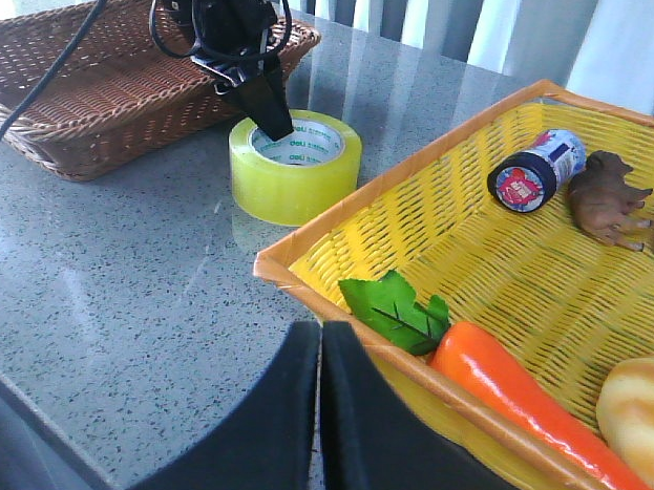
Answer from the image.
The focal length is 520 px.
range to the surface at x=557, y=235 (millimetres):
426
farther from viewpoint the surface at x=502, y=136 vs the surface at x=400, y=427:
surface at x=502, y=136
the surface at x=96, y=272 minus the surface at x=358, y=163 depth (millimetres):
-70
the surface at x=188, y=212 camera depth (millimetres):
420
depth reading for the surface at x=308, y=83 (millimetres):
631
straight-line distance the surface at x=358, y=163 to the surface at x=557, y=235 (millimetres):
173
